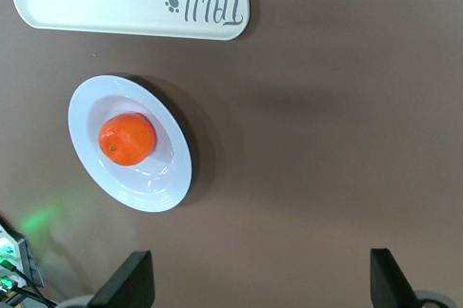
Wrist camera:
In this image, is the orange at x=128, y=139 narrower than 110 millimetres?
Yep.

Report the point-to-point distance between the plate at x=85, y=96 and the orange at x=128, y=139.
Approximately 99 millimetres.

What's the distance to the orange at x=128, y=139 from the camera position?
About 494 millimetres from the camera.

Range to the plate at x=85, y=96?
That's 522 millimetres.

